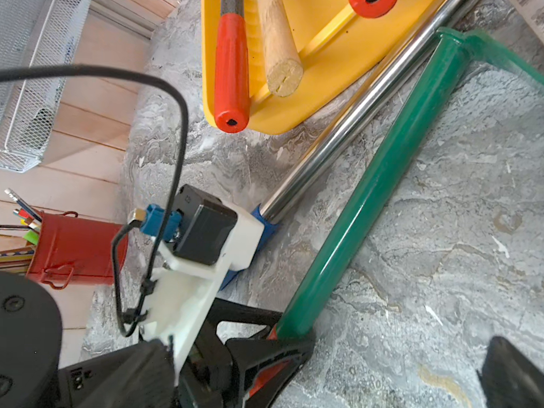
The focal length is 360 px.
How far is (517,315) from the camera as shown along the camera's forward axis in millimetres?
180

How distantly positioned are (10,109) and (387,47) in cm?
62.0

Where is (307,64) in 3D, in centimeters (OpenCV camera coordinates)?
(2.6, -9.7, 25.5)

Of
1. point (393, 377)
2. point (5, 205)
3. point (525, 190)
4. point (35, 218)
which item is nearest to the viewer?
point (525, 190)

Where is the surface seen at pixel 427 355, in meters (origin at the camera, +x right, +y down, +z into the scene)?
(0.095, 0.084, 0.217)

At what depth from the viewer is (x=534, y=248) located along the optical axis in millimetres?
176

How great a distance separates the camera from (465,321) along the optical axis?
20.1 cm

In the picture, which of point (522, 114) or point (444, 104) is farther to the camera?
point (444, 104)

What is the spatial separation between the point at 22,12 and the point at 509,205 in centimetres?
77.4

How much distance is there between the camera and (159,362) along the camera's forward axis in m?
0.092

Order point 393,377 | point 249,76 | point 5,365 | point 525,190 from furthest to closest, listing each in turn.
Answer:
point 249,76 > point 393,377 > point 525,190 > point 5,365

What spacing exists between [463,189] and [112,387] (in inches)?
8.00

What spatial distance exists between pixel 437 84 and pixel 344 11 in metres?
0.076

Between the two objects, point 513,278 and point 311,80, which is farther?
point 311,80

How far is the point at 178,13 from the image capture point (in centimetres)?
71.8

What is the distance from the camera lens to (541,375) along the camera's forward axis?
0.251ft

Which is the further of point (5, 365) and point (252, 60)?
point (252, 60)

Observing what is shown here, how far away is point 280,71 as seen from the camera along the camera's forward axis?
0.220 m

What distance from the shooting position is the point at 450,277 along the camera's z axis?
0.211 m

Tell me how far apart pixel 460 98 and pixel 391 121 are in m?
0.056

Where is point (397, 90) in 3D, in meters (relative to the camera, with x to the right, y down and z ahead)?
(0.097, -0.081, 0.257)

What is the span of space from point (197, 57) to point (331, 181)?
0.397 m

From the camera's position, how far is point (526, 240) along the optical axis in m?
0.180
